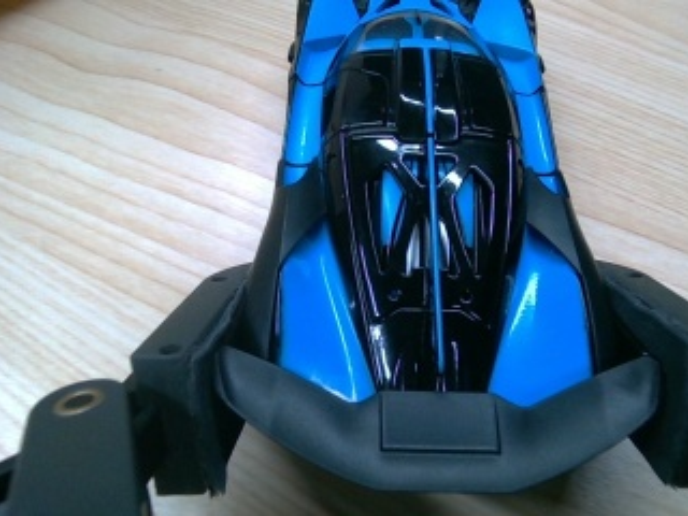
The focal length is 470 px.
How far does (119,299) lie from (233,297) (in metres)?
0.049

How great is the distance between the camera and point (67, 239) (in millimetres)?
125

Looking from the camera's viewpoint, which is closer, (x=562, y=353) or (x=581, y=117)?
(x=562, y=353)

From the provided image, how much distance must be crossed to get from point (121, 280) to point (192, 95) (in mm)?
65

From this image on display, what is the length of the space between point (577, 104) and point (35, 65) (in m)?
0.174

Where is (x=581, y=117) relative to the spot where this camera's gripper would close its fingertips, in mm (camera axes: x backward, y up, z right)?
(-26, 50, 55)

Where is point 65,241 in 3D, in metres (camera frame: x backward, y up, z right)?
(-0.124, 0.004, -0.070)

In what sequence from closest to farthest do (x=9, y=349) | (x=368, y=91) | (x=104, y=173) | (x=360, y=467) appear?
(x=360, y=467)
(x=368, y=91)
(x=9, y=349)
(x=104, y=173)

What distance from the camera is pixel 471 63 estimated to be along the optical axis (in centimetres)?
8.7

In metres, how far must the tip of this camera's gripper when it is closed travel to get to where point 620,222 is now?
0.058

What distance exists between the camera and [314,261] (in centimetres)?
7.5

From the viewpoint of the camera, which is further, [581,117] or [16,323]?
[581,117]

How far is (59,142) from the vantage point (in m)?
0.142

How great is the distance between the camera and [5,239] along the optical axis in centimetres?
12.6

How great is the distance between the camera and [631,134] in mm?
133

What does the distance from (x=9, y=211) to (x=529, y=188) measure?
13.1cm

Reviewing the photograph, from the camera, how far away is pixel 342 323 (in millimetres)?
71

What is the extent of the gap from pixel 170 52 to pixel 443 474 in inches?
6.20

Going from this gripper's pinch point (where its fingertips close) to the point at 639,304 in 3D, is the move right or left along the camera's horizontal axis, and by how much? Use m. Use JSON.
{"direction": "right", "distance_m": 0.029}

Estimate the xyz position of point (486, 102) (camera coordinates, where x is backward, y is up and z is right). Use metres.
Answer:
(-0.084, 0.029, 0.026)

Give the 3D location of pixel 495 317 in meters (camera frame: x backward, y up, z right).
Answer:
(-0.070, -0.009, 0.023)

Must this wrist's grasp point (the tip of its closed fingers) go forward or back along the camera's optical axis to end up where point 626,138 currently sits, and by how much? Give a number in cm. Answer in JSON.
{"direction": "forward", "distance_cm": 2.2}

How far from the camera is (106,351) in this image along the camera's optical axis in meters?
0.109

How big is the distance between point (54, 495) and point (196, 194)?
0.094m

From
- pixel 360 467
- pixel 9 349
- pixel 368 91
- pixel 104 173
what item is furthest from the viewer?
pixel 104 173

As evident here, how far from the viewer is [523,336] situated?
6.9 cm

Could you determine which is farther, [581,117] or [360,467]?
[581,117]
